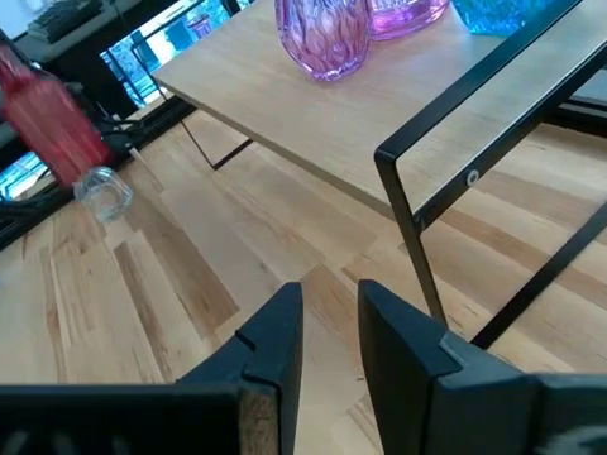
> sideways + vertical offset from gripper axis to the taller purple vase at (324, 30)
right 0.9 centimetres and up 8.0 centimetres
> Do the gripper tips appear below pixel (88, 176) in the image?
yes
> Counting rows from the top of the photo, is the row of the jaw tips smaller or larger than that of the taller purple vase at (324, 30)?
larger
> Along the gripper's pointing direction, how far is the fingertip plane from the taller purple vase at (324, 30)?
17.4 centimetres
